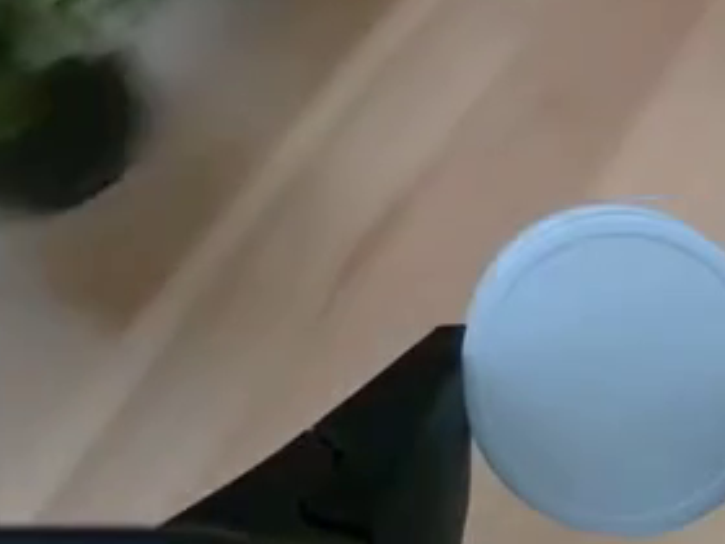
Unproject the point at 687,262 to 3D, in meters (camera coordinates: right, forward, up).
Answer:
(0.036, 0.088, 0.001)

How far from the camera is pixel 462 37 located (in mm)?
286

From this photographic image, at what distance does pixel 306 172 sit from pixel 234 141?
26mm

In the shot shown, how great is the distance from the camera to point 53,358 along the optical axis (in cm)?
25.6

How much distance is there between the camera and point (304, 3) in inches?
11.61

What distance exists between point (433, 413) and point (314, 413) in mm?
168

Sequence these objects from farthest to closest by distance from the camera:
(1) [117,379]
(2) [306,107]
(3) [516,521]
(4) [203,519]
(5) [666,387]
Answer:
1. (2) [306,107]
2. (1) [117,379]
3. (3) [516,521]
4. (5) [666,387]
5. (4) [203,519]

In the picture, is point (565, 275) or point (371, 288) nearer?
point (565, 275)

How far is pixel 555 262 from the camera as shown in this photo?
9.2 cm

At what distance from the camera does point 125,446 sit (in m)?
0.246

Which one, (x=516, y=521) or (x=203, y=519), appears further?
(x=516, y=521)

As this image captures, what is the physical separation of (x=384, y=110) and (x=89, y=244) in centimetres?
9.9

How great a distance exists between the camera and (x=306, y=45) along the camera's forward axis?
28.9 centimetres

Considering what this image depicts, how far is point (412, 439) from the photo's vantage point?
7.4cm

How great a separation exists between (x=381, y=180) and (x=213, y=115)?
60 millimetres

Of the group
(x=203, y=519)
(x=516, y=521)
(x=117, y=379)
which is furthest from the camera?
(x=117, y=379)

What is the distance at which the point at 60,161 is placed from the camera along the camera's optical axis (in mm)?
256

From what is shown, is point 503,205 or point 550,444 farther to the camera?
point 503,205

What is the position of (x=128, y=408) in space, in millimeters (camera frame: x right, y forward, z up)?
(-63, 249, -37)

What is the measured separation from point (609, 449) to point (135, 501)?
0.178m

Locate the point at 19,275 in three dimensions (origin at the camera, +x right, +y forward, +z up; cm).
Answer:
(-9.9, 26.5, 0.0)

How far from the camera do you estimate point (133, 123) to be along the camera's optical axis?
281mm
